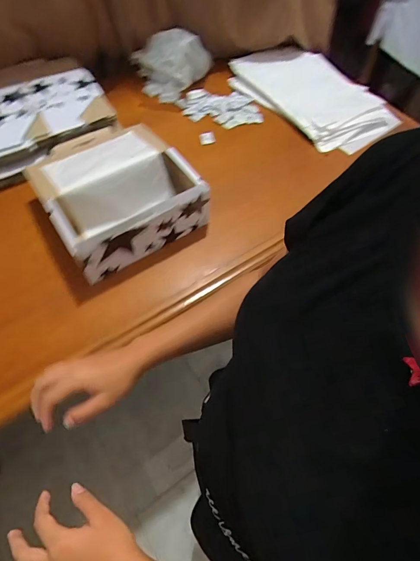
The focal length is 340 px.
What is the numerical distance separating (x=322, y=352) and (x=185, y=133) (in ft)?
2.21

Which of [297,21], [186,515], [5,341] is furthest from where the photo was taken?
[186,515]

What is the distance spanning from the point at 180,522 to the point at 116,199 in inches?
42.93

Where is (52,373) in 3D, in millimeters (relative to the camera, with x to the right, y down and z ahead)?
(-187, 110, 404)

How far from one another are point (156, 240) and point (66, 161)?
0.26m

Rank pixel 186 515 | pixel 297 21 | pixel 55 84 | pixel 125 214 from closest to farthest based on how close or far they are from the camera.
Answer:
pixel 125 214
pixel 55 84
pixel 297 21
pixel 186 515

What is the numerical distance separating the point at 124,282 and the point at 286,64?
2.871 ft

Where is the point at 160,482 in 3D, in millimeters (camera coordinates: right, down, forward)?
(-177, 727, 1233)

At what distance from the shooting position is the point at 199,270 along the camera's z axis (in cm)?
70.4

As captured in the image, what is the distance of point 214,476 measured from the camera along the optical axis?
1.379 ft

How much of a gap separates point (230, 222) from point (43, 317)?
43.1cm

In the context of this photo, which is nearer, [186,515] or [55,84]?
[55,84]

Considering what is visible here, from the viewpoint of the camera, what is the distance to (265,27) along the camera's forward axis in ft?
3.25

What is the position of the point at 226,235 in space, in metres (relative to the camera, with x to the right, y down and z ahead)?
(0.036, -0.099, 0.753)

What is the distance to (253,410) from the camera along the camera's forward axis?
18.42 inches

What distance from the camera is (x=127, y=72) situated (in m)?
1.09

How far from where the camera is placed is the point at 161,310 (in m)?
0.66

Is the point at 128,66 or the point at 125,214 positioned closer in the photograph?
the point at 125,214

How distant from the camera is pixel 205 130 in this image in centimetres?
92.1

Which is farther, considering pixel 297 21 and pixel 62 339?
pixel 297 21

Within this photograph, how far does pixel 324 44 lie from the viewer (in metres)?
1.13

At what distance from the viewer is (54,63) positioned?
3.295 feet

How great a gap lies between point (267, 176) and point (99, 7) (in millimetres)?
550
